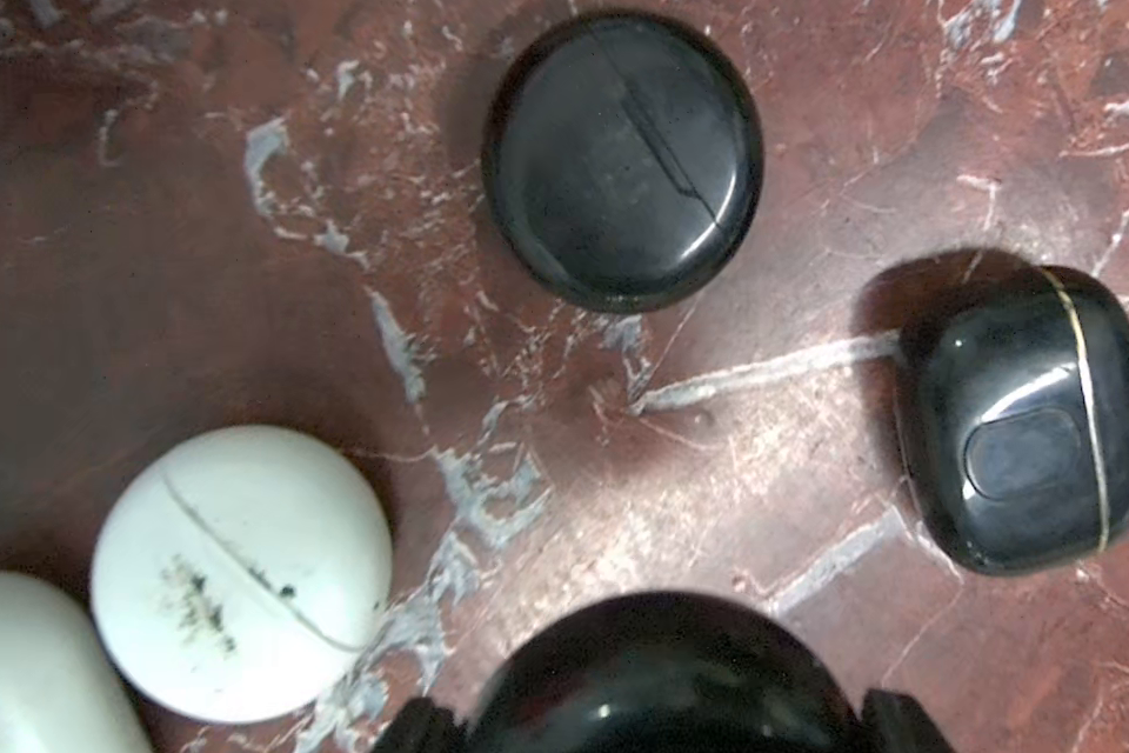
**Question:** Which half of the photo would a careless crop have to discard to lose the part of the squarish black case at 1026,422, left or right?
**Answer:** right

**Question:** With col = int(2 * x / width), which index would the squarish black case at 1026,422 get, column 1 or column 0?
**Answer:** column 1

